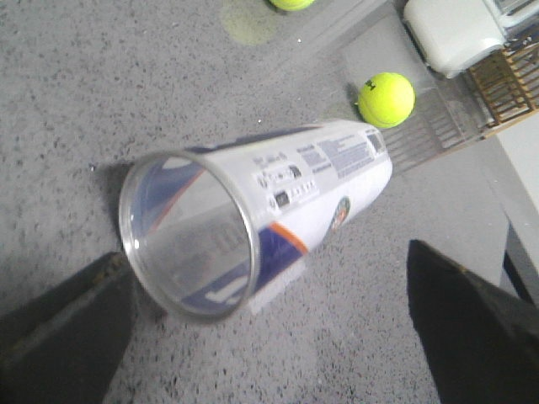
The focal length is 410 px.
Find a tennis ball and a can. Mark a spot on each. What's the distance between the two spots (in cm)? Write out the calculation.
Tennis ball: at (386, 98), depth ~ 47.5 cm
Can: at (184, 237), depth ~ 22.1 cm
Difference in the image plane ~ 21.9 cm
Depth difference = 47.5 - 22.1 = 25.4 cm
Straight-line distance = sqrt(difference in the image plane**2 + depth difference**2) = sqrt(21.9**2 + 25.4**2) = 33.5 cm
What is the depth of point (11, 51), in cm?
19.5
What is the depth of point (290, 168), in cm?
19.5
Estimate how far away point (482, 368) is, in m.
0.080
